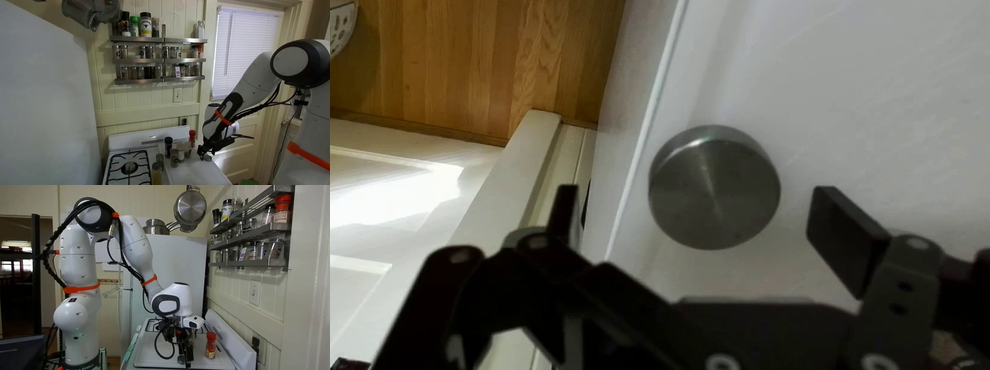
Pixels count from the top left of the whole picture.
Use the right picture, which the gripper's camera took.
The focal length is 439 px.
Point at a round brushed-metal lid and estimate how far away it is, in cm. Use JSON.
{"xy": [714, 187], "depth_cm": 15.0}
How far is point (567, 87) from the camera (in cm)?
114.5
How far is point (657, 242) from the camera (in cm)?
17.4
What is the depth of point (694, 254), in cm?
17.5
